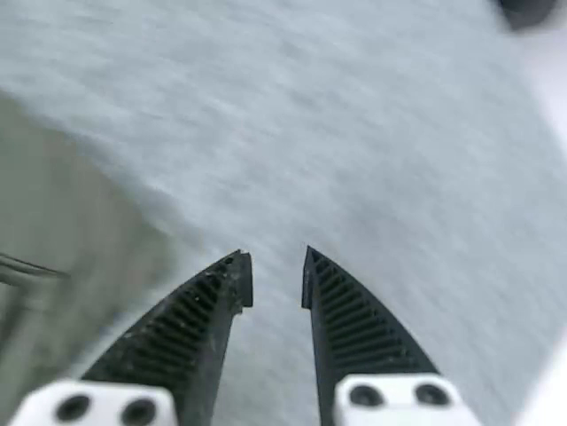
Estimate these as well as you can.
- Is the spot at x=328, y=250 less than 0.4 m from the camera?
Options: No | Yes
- Yes
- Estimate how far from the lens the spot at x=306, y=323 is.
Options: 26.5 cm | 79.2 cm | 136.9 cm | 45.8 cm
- 26.5 cm
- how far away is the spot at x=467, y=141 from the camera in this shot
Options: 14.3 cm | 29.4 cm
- 29.4 cm
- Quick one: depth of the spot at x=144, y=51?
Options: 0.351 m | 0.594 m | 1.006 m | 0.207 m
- 0.207 m
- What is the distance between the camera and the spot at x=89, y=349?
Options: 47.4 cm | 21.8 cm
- 21.8 cm
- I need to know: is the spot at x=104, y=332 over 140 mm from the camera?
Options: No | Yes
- Yes
